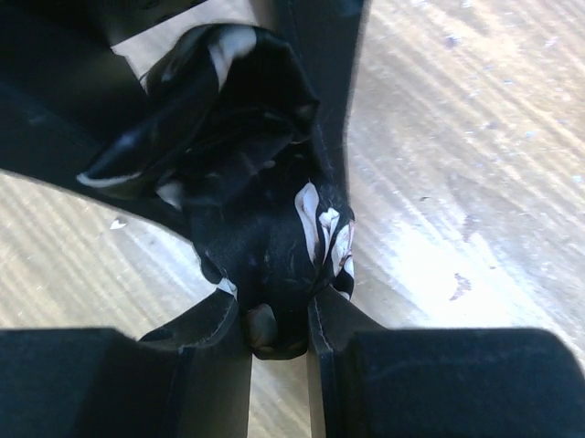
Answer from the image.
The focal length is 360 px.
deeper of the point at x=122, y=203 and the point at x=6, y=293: the point at x=6, y=293
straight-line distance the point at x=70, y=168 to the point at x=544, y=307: 191 mm
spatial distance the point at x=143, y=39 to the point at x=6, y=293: 156 mm
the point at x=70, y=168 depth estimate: 69 mm
